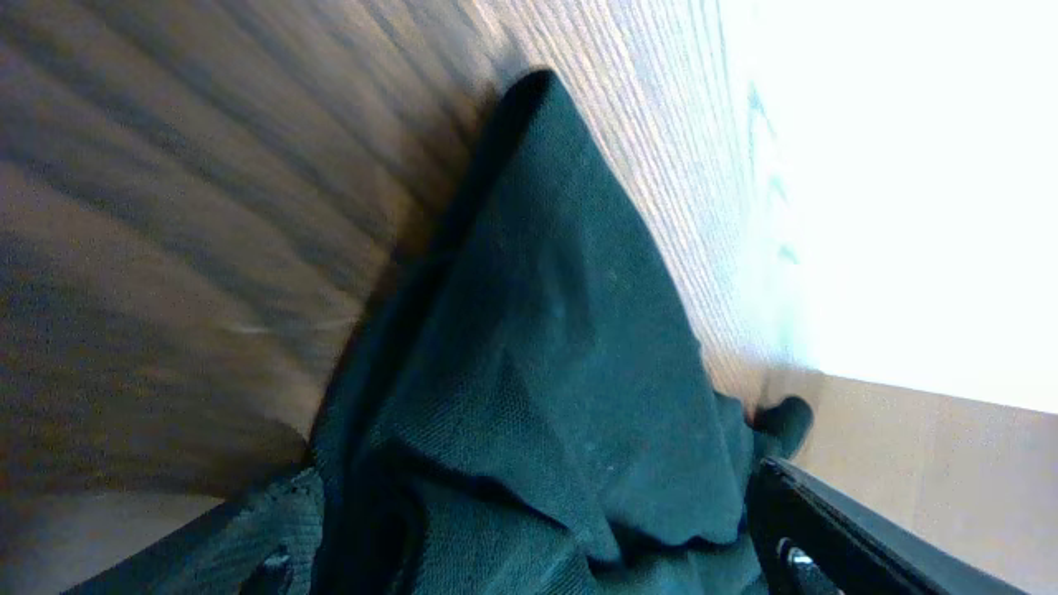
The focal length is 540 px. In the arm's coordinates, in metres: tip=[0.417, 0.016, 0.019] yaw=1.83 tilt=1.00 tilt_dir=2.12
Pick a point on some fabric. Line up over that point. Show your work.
Fabric: at (538, 453)
Going straight down, the gripper lands at: (431, 450)
Offset right in the image ≈ 0.031 m
Offset up in the image ≈ -0.013 m
Image right, in the arm's axes = (cos(yaw), sin(yaw)) = (cos(1.83), sin(1.83)) = (-0.256, 0.967)
Image up, in the arm's axes = (-sin(yaw), cos(yaw)) = (-0.967, -0.256)
Move = offset right × image right + offset up × image up = 0.031 × (-0.256, 0.967) + (-0.013) × (-0.967, -0.256) = (0.005, 0.033) m
New position = tip + move = (0.417, 0.016) + (0.005, 0.033) = (0.422, 0.049) m
Distance to move = √(0.005² + 0.033²) = 0.033 m
Lined up to begin with (within 0.02 m)? 0.033 ≥ 0.02, so no
